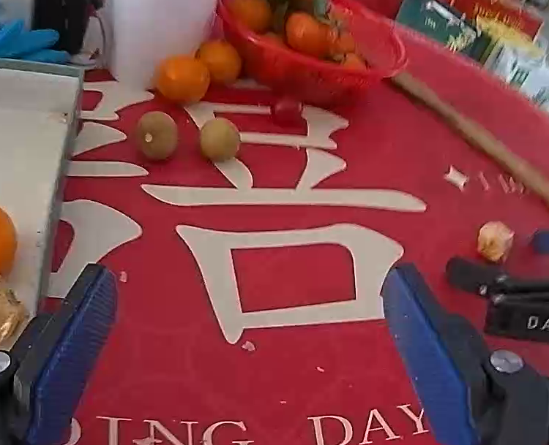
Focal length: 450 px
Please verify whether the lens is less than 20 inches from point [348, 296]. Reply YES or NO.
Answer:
YES
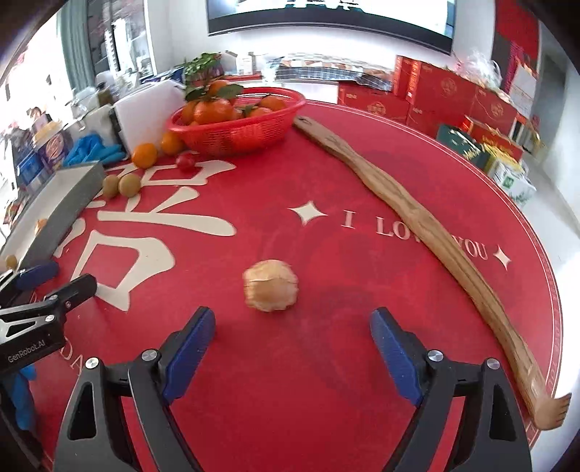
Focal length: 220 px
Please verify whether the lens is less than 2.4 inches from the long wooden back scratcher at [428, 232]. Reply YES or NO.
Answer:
NO
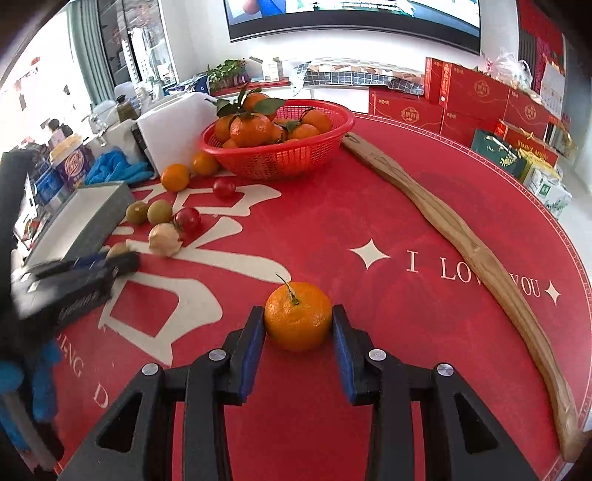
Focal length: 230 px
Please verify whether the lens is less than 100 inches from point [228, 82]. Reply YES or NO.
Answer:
YES
